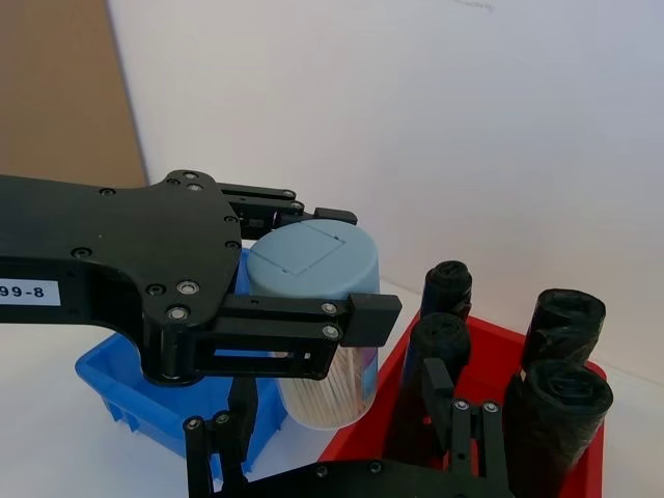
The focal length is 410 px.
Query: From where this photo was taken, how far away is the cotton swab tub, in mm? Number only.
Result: 144
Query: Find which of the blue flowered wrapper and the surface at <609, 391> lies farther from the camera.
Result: No blue flowered wrapper in view.
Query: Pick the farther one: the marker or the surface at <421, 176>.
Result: Not found.
